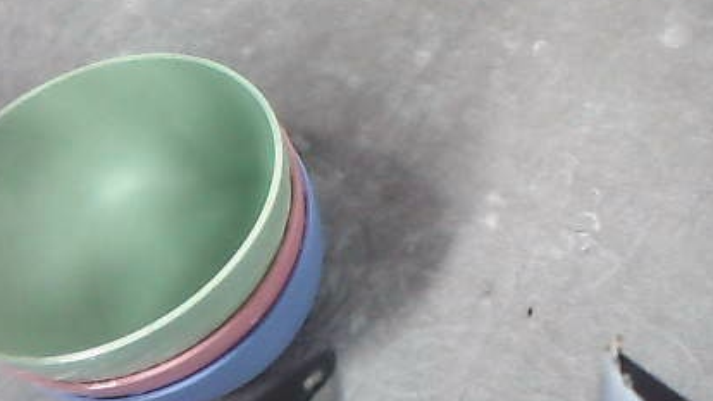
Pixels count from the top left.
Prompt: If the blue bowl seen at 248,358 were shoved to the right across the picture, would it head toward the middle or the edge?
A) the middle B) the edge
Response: A)

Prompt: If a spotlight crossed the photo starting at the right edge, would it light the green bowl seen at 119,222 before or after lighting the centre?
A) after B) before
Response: A)

